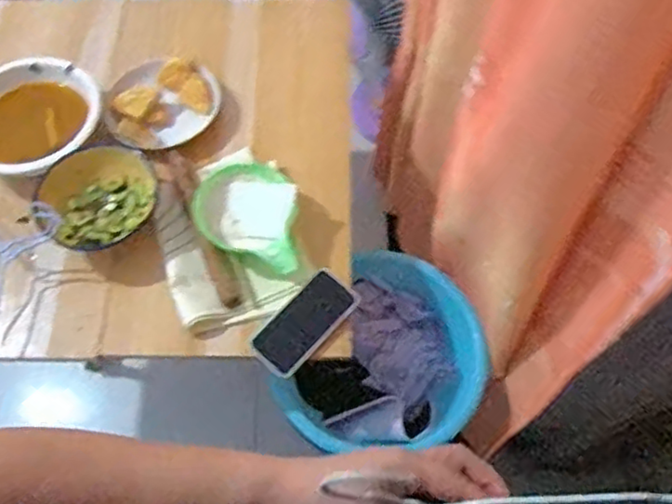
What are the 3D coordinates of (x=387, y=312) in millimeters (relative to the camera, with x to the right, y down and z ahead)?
(87, 103, 1112)

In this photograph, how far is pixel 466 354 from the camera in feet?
3.56

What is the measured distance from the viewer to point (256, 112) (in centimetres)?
107.9

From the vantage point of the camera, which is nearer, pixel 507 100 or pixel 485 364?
pixel 507 100

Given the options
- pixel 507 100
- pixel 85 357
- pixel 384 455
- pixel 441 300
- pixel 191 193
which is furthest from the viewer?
pixel 441 300

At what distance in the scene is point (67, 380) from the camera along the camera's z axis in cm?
89.5

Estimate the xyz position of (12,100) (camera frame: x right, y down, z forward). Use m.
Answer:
(-0.516, -0.241, 1.045)

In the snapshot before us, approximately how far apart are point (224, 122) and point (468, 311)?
1.683ft

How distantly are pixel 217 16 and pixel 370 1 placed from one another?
433 mm

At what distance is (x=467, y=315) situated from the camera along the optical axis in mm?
1107

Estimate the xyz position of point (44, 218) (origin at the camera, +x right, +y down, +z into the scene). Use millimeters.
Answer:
(-410, -48, 921)

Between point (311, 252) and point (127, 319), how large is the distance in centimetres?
27.3

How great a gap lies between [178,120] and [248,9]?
301 mm

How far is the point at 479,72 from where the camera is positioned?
0.66 m

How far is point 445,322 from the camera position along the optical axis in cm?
111.4

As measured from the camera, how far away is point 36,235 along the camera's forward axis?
0.92 meters

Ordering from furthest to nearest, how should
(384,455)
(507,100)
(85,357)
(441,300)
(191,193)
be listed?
(441,300), (191,193), (85,357), (507,100), (384,455)

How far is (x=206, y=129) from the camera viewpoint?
3.444ft

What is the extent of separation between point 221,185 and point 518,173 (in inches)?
18.31

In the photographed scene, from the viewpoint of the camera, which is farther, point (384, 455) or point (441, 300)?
point (441, 300)

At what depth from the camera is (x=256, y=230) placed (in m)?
0.94

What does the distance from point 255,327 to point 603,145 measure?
52.1 centimetres
